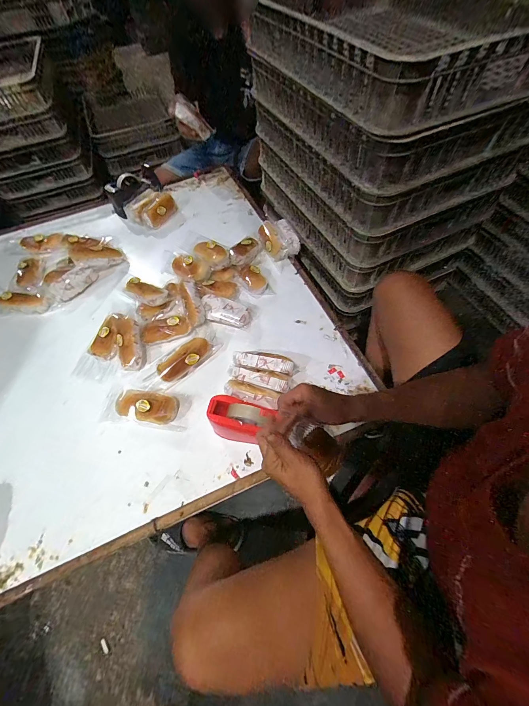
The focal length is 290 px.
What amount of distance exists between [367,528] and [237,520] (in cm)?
47.9

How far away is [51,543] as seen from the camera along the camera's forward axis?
23.35 inches

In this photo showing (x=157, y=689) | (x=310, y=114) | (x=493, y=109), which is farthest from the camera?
(x=157, y=689)

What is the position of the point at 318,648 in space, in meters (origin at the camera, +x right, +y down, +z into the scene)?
(0.068, 0.374, 0.362)

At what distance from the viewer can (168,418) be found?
0.670m

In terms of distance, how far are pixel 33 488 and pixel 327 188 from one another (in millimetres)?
952

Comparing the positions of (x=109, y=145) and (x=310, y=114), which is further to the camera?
(x=109, y=145)

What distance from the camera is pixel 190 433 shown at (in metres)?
0.674

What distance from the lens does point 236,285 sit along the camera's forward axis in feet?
2.815

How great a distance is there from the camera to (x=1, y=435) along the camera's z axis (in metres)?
0.711

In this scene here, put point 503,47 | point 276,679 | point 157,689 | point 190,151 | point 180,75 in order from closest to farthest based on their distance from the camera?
point 276,679 < point 503,47 < point 157,689 < point 180,75 < point 190,151

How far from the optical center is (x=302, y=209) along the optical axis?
0.809 meters

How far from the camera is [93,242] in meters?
1.013

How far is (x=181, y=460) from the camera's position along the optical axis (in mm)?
649

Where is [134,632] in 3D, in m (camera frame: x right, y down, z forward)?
(-0.340, 0.729, 0.747)

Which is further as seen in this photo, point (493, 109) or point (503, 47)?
point (493, 109)

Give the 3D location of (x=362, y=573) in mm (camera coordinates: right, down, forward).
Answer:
(122, 275, 356)

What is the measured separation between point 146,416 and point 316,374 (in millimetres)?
417

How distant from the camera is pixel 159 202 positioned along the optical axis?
105.6 cm

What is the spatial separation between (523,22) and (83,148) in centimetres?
161.9

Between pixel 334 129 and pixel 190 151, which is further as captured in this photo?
pixel 190 151

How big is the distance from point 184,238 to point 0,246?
76.3 cm

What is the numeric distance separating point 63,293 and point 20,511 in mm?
597
